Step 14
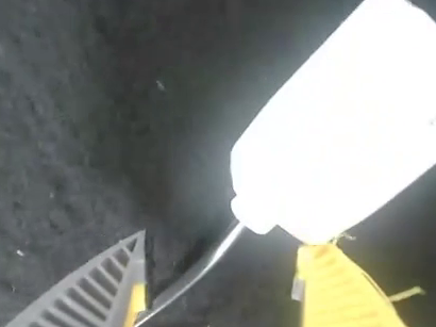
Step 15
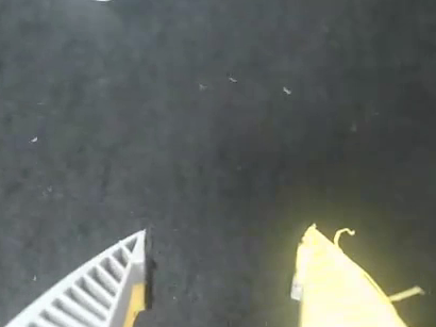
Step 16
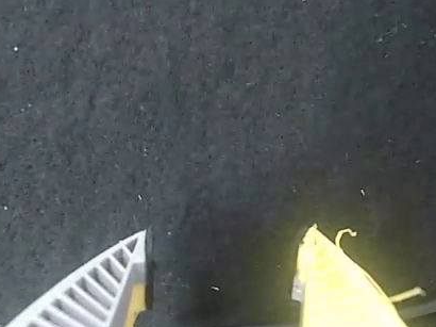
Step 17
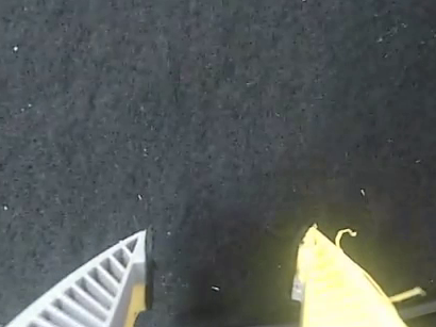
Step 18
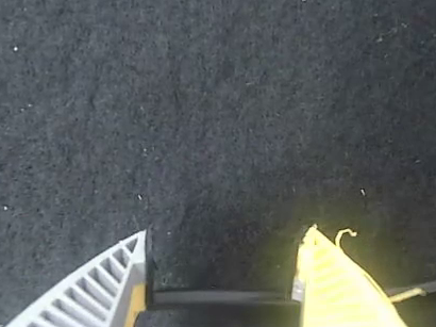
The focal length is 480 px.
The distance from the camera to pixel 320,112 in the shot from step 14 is 9.4 centimeters.
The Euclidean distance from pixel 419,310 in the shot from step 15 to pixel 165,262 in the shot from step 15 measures 9.1 centimeters.
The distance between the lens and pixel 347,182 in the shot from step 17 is 14.9 centimeters.
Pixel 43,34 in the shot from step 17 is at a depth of 15.2 centimeters.
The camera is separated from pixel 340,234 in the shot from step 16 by 14.7 centimeters.
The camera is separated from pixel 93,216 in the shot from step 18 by 14.5 centimeters.
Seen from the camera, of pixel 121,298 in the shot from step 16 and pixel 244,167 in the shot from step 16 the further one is pixel 244,167 in the shot from step 16.
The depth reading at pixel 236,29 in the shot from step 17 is 15.4 centimeters.
